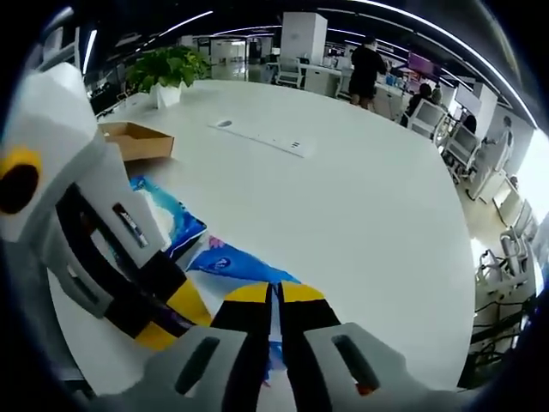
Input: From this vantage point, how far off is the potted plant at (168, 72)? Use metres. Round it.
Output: 0.47 metres
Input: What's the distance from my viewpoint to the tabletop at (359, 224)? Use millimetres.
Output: 242 millimetres
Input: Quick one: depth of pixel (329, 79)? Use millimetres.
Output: 2295 millimetres
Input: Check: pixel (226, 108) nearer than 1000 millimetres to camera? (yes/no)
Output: yes
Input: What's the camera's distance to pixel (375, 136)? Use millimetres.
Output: 470 millimetres
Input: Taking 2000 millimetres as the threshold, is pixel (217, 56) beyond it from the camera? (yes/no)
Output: yes
